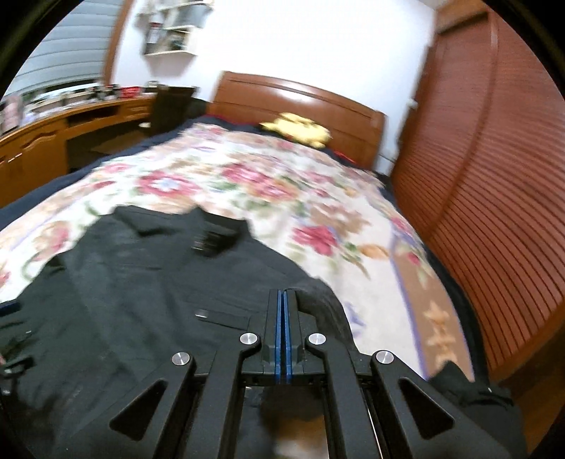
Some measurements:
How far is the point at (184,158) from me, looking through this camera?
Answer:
77.2 cm.
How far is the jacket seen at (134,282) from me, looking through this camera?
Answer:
28.0 cm.
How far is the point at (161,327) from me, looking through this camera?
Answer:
23.9 cm.
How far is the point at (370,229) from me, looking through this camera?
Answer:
62.0 cm.
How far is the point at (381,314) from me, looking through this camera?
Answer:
37.5 cm.
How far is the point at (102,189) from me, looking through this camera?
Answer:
46.9 cm.
